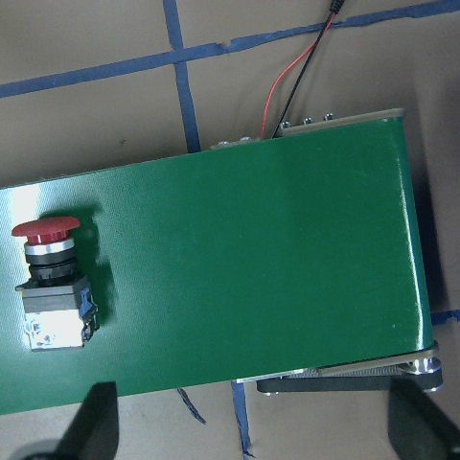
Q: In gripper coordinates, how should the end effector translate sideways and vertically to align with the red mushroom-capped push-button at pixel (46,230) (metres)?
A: 0.116 m left and 0.048 m up.
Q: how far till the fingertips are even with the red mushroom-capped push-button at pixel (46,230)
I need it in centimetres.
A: 11.3 cm.
